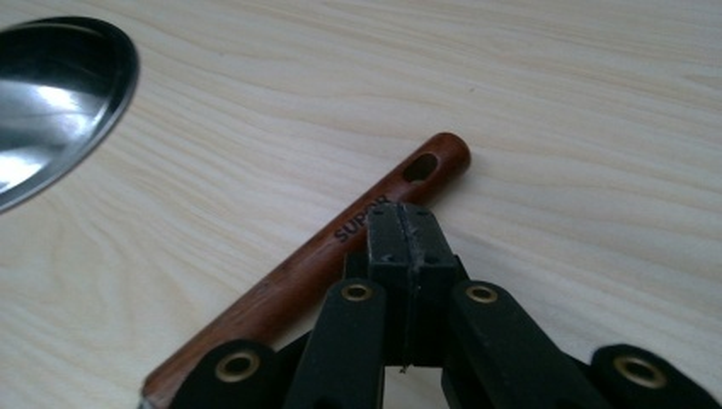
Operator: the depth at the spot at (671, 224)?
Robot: 12.4cm, roughly.
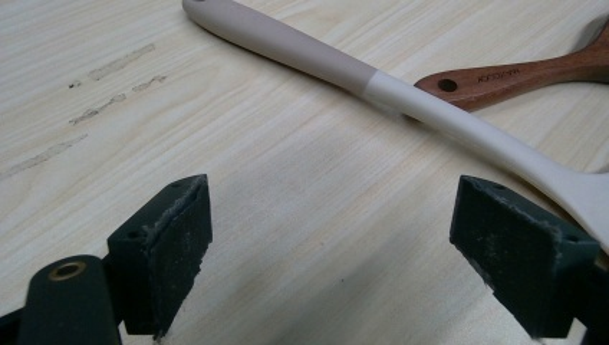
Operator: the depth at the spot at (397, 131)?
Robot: 15.8cm, roughly.
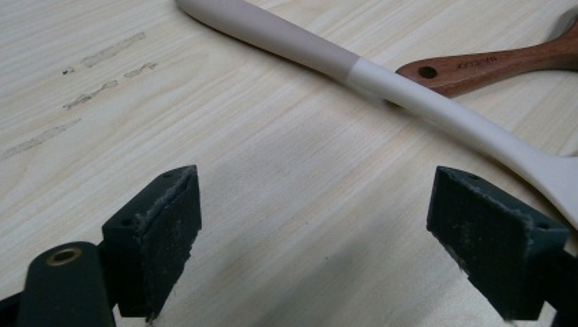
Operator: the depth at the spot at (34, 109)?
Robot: 15.1cm, roughly.
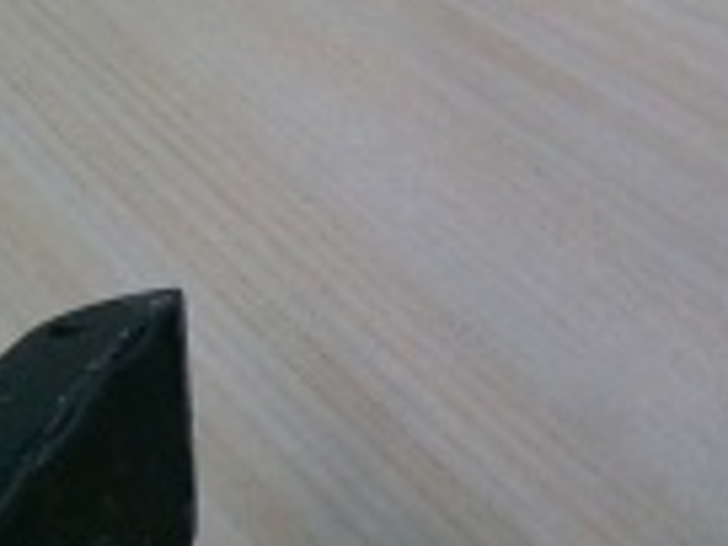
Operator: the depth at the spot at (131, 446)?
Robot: 8.2cm, roughly.
